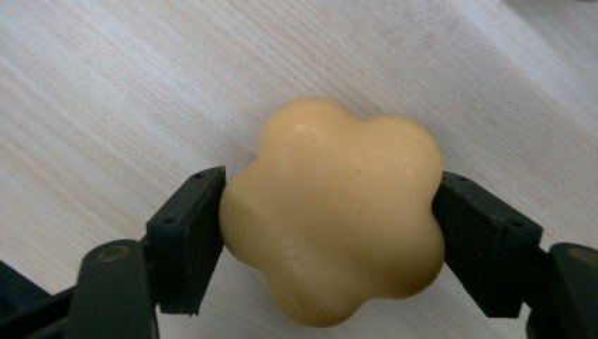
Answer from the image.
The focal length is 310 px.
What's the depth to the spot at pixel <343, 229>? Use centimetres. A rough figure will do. 7 centimetres
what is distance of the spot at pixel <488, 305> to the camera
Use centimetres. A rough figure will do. 7 centimetres
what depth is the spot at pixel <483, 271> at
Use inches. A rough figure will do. 3 inches
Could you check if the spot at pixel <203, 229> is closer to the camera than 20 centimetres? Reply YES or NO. YES
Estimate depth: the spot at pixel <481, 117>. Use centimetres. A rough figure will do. 11 centimetres
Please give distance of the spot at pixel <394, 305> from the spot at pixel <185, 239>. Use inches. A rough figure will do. 4 inches
